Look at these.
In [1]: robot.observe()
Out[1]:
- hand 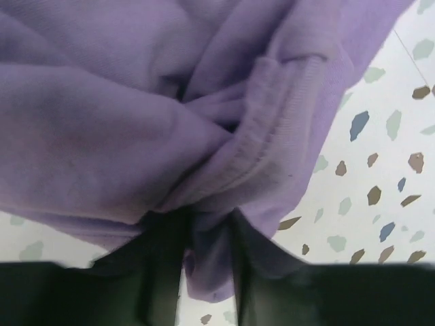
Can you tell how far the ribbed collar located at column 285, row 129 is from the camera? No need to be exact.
about 12 centimetres

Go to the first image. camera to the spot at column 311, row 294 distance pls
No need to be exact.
about 3 centimetres

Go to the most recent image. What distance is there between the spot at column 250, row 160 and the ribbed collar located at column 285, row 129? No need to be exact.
about 2 centimetres

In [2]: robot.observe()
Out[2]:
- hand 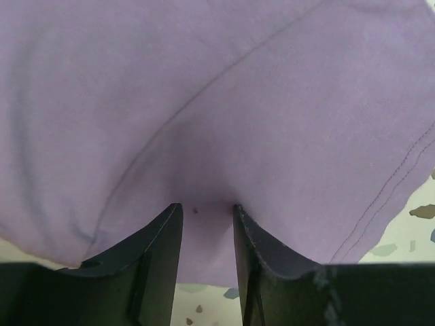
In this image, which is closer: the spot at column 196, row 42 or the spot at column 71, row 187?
the spot at column 196, row 42

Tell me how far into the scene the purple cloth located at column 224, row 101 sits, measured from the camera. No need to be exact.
about 13 centimetres

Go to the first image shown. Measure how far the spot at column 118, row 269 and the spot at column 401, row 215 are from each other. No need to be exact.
about 22 centimetres

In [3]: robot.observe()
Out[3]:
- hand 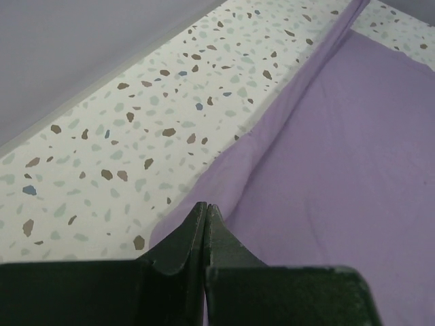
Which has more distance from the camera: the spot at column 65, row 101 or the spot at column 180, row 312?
the spot at column 65, row 101

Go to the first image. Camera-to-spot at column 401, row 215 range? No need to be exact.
about 21 centimetres

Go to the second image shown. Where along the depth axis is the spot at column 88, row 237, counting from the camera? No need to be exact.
about 16 centimetres

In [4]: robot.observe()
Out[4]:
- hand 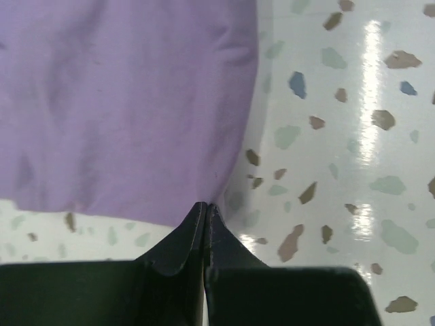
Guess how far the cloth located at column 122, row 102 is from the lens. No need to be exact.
about 20 centimetres

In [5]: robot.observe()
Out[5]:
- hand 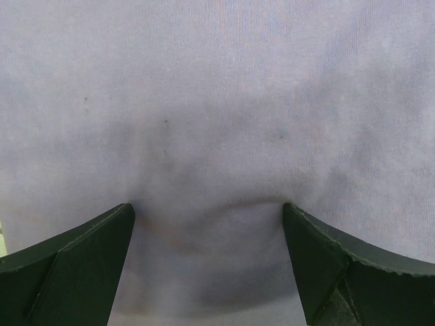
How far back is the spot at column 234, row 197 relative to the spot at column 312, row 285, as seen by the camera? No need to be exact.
about 4 centimetres

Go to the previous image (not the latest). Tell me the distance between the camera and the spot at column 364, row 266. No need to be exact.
about 18 centimetres

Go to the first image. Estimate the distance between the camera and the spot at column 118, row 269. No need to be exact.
about 6 centimetres

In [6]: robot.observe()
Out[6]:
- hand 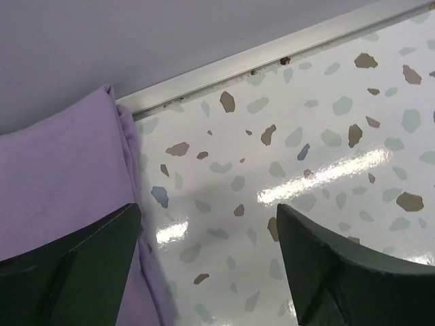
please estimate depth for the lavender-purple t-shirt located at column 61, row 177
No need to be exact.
about 24 centimetres

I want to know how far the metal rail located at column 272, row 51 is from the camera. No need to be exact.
about 25 centimetres

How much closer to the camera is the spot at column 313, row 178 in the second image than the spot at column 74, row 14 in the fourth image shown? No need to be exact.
6 centimetres

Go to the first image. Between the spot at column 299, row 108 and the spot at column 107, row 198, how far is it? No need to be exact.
about 9 centimetres

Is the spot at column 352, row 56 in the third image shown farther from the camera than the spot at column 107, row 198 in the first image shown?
yes

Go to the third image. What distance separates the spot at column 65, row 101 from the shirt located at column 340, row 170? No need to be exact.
about 46 centimetres

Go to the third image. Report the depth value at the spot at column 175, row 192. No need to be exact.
about 38 centimetres

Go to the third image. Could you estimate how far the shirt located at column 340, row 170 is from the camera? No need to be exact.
about 41 centimetres

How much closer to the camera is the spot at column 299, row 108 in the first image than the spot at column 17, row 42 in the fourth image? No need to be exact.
11 centimetres

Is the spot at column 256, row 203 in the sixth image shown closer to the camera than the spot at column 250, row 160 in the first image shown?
no

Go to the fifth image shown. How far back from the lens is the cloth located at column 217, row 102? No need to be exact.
about 14 centimetres

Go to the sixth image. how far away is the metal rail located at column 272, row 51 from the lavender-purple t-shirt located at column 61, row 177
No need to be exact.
about 23 centimetres

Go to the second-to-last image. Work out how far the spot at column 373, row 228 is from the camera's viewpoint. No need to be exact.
about 15 centimetres

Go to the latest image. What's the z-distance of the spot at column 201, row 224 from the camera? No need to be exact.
about 23 centimetres

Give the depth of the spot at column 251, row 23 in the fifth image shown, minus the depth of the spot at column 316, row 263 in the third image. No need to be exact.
-21 centimetres

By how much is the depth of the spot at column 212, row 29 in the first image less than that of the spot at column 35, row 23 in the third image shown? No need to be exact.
22 centimetres

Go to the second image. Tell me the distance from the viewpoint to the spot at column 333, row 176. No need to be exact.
about 15 centimetres

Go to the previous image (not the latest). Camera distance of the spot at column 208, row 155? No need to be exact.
about 14 centimetres

